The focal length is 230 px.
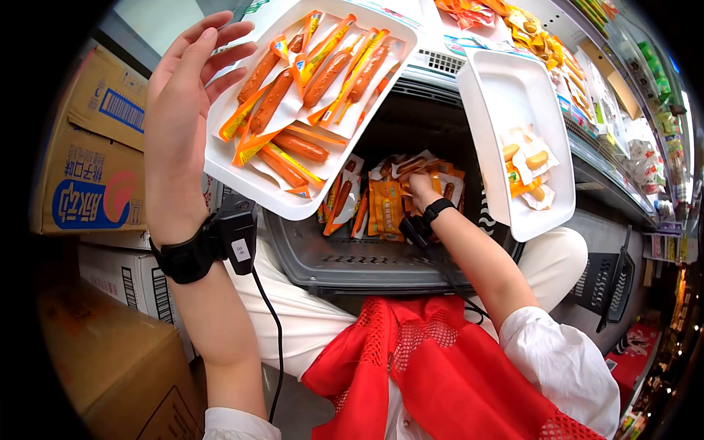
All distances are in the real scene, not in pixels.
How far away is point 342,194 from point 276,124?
370 mm

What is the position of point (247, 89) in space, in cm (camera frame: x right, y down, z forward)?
(-17.4, -20.3, 22.8)

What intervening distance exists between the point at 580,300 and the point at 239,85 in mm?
1483

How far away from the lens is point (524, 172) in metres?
0.334

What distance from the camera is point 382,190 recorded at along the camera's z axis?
0.596 metres

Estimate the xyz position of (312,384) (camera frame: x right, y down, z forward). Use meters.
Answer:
(-0.101, 0.248, 0.308)

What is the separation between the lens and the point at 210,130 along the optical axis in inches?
9.43

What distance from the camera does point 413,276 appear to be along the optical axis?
371 millimetres

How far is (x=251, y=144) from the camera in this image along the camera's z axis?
0.251 meters

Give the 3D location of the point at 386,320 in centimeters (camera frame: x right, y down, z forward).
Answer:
(2.1, 12.7, 32.6)

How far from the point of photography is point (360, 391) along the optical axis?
21.1cm

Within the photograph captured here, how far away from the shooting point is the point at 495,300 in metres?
0.261

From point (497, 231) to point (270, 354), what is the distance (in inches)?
19.04

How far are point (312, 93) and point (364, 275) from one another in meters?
0.282

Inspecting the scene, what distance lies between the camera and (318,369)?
0.302 m

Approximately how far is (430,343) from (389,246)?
0.411 m

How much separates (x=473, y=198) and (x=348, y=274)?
0.380 m

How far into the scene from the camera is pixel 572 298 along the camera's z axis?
2.607 feet
